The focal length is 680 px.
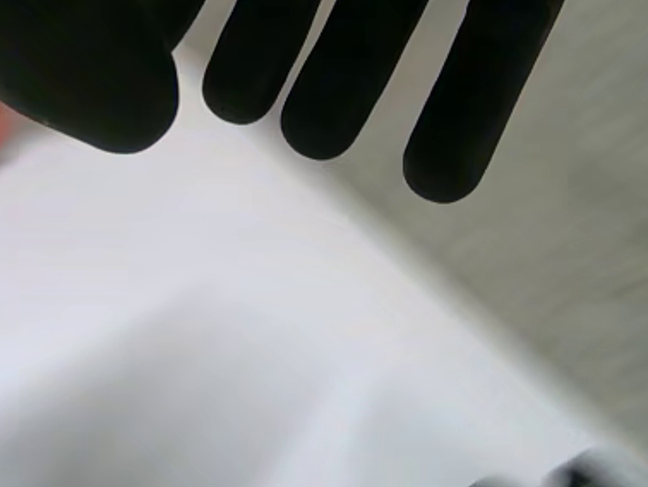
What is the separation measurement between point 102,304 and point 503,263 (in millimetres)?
400

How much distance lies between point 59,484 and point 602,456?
447mm

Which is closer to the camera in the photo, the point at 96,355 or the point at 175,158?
the point at 96,355

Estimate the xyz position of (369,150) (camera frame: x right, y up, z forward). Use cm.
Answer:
(4.2, 8.9, 64.7)

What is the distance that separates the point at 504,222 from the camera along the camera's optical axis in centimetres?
61.8

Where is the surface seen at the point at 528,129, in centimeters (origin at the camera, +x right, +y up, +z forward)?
(17.1, 9.7, 58.9)

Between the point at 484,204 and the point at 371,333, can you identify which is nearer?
the point at 371,333

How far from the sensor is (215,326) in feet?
1.23

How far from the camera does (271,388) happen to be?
0.37 m

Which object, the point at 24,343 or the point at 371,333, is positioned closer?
the point at 24,343

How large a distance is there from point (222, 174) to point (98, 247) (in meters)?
0.17

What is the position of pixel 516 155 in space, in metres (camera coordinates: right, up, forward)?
(0.163, 0.077, 0.599)

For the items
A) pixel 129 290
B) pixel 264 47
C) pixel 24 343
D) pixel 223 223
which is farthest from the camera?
pixel 223 223

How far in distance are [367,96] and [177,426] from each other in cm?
22.0

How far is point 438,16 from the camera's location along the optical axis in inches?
23.25

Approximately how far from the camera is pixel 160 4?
12.5cm

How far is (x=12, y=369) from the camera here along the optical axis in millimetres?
271

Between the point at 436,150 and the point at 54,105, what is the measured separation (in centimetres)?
7.5

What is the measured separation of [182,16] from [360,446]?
301 millimetres

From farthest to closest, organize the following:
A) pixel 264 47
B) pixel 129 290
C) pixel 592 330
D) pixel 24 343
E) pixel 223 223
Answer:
1. pixel 592 330
2. pixel 223 223
3. pixel 129 290
4. pixel 24 343
5. pixel 264 47

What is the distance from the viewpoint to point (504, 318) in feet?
2.10

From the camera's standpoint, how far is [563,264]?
60.8 cm

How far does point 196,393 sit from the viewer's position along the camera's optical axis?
33.1cm
